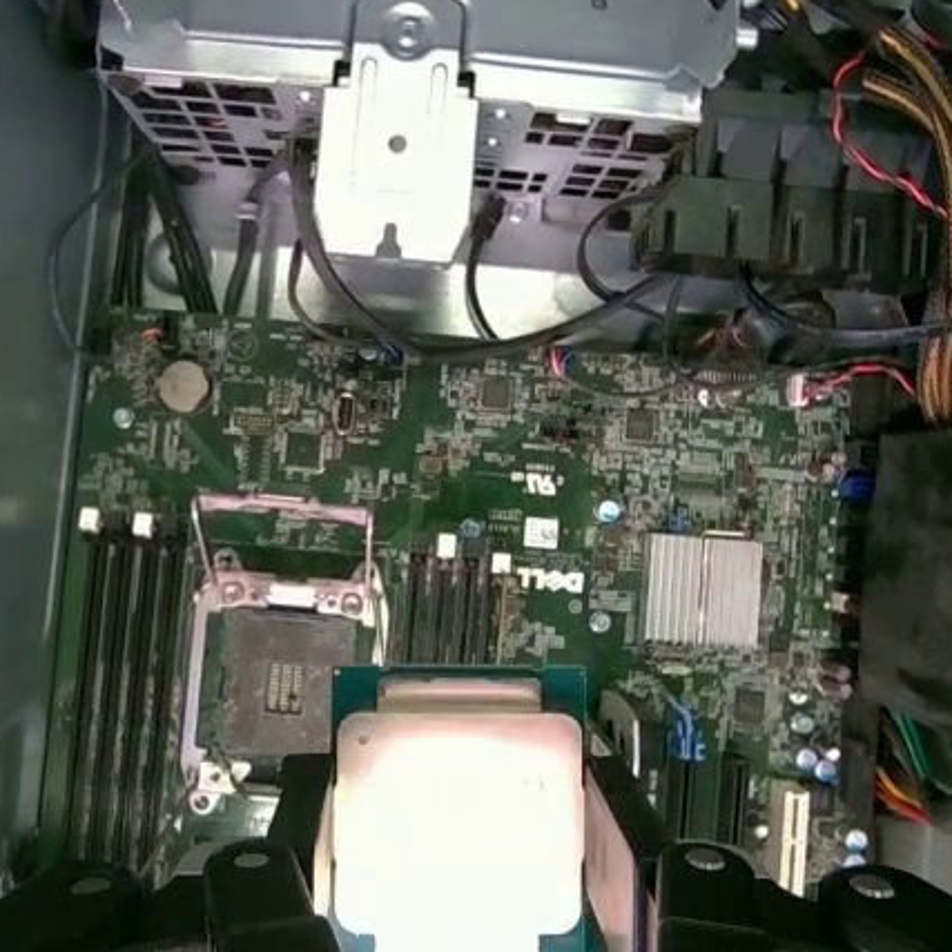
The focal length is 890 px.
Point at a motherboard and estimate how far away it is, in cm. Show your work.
Position in the image: (306, 507)
Endpoints: (63, 589), (837, 642)
Size in pixels = √((837 − 63)² + (642 − 589)²) = 776 px
Physical size ≈ 30.5 cm
Depth = focal length × physical size / size in pixels = 890 × 30.5 / 776 = 35.0 cm
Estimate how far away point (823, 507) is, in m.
0.351
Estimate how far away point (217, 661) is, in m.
0.344
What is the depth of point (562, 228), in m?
0.371
